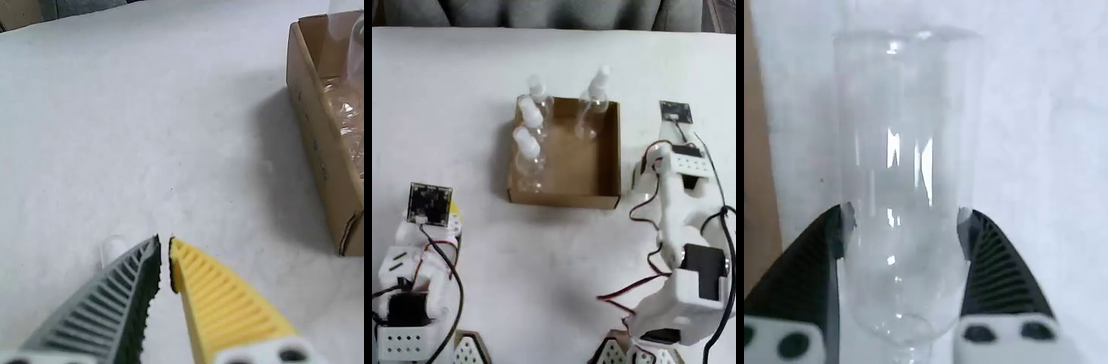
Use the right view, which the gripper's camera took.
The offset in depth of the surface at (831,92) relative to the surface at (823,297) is 43 millimeters.
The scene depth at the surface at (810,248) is 108 millimeters.
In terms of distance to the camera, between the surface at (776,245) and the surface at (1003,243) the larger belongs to the surface at (776,245).
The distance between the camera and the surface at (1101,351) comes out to 154 millimeters.
